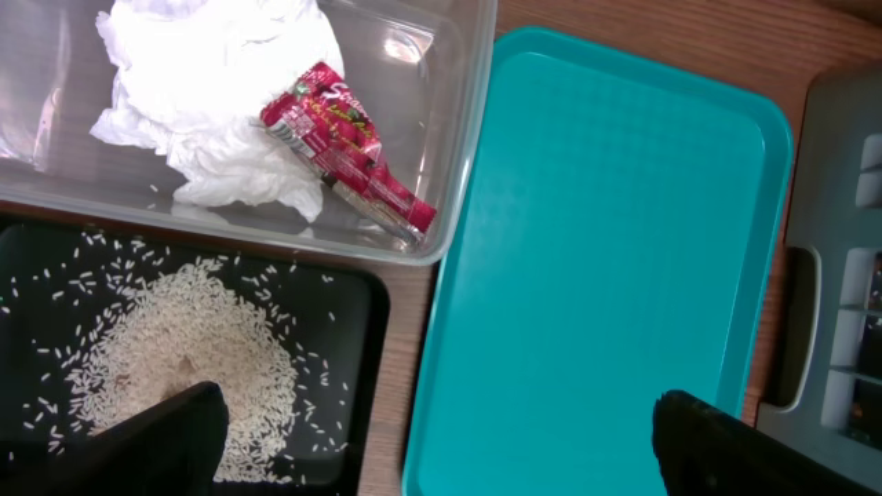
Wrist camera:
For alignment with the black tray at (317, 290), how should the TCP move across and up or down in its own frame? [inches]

left by 3.7 inches, then down by 4.1 inches

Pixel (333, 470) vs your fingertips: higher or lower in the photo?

lower

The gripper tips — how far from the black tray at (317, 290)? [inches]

10.2 inches

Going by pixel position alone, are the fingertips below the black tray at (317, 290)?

yes

